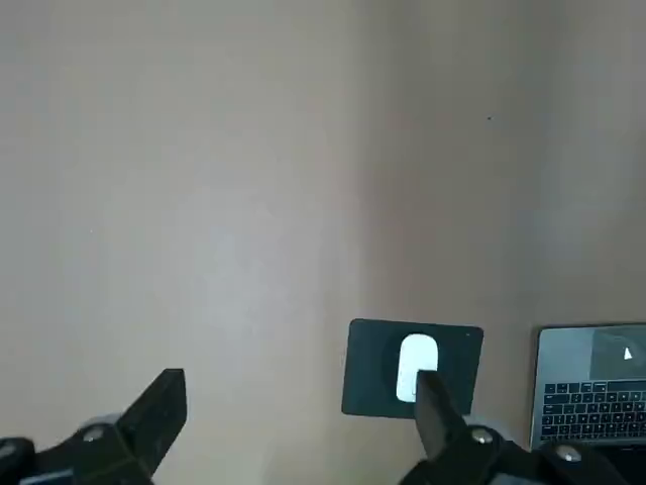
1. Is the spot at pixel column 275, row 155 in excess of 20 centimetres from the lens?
Yes
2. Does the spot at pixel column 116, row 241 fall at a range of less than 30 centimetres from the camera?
No
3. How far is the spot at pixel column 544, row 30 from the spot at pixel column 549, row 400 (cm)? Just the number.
54.7
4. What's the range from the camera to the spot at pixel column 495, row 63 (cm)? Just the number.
52.9
